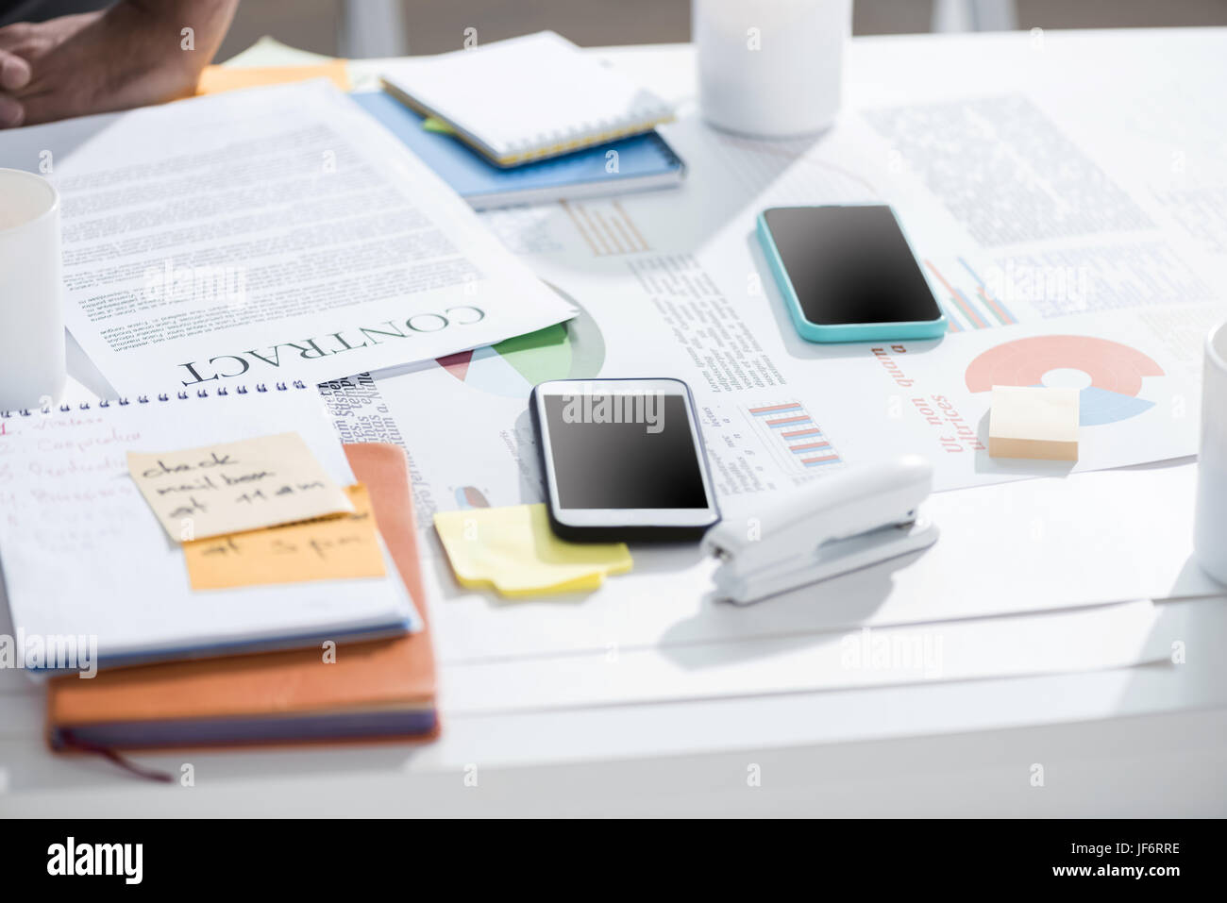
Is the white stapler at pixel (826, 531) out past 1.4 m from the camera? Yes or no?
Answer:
no
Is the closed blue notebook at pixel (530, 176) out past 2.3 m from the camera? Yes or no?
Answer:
no
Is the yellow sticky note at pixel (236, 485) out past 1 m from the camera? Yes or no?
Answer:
no
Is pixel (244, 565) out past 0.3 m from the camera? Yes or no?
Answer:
yes
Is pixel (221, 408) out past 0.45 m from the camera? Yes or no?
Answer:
yes
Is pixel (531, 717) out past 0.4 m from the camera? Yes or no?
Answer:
yes
